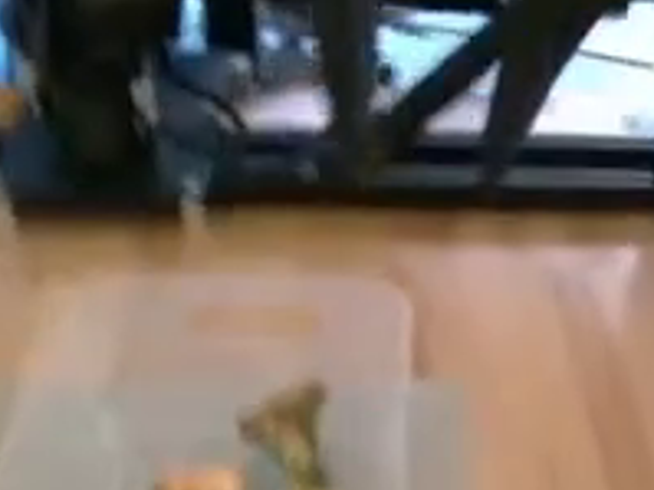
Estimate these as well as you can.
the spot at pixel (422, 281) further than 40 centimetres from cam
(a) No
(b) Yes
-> b
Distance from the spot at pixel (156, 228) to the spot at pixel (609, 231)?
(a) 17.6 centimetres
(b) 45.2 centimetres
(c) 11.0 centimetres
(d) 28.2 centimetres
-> d
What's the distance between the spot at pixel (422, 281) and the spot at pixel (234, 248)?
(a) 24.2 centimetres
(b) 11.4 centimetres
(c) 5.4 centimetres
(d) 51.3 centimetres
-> b
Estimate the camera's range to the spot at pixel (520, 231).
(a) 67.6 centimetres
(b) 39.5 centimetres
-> a
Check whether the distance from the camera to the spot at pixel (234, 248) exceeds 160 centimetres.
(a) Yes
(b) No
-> b
